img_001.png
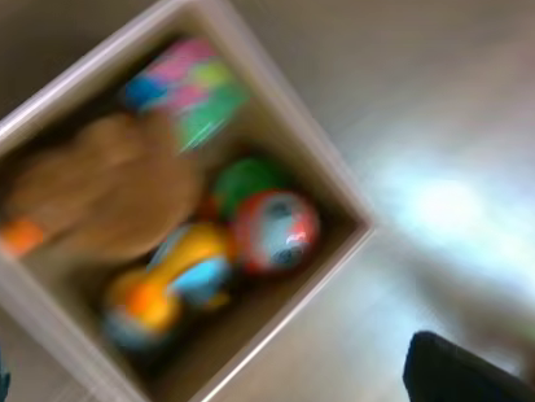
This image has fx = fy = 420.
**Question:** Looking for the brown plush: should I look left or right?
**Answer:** left

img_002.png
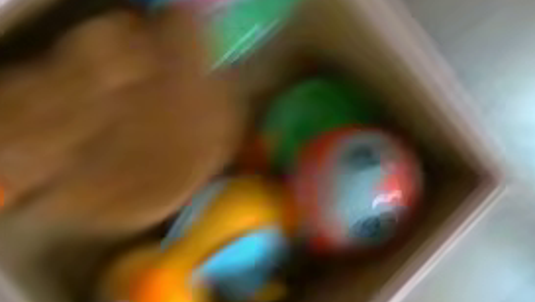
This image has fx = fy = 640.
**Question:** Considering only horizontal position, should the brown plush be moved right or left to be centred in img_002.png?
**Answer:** right

